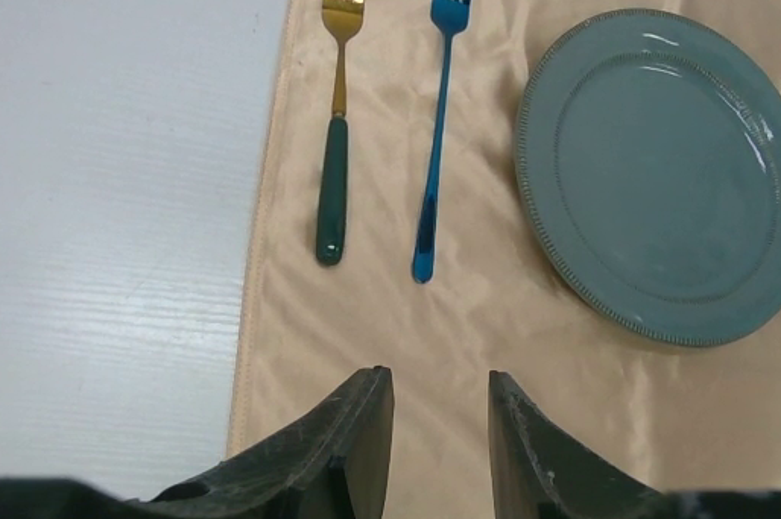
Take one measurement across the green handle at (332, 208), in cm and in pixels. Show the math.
Physical size ≈ 8.4 cm
Opposite edges: (329, 265), (337, 116)
Apparent size = sqrt((337 - 329)^2 + (265 - 116)^2) = 149 px
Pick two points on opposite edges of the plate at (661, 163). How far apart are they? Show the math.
Physical size ≈ 22.1 cm
Opposite edges: (576, 26), (755, 329)
Apparent size = sqrt((755 - 576)^2 + (329 - 26)^2) = 352 px
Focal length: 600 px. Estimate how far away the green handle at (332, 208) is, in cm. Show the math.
Depth = focal length * physical size / apparent size = 600 * 8.4 / 149 = 33.8 cm
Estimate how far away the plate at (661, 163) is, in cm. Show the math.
Depth = focal length * physical size / apparent size = 600 * 22.1 / 352 = 37.7 cm
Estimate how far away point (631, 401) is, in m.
0.355
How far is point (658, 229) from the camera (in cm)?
37.2
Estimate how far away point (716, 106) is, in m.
0.402
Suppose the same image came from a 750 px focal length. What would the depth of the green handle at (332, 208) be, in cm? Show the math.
Depth = focal length * physical size / apparent size = 750 * 8.4 / 149 = 42.3 cm
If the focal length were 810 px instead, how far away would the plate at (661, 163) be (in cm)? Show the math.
Depth = focal length * physical size / apparent size = 810 * 22.1 / 352 = 50.9 cm
